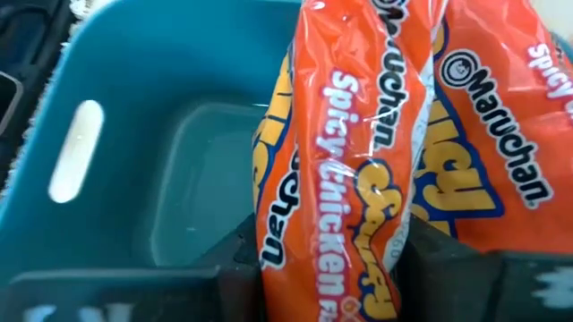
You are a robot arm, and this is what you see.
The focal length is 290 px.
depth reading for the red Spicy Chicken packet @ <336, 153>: 5.9cm
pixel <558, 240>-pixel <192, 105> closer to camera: pixel <558, 240>
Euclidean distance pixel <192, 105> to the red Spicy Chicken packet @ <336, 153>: 15.5cm
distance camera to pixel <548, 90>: 7.2cm
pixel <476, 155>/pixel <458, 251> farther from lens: pixel <476, 155>
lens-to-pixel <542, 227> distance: 7.1cm
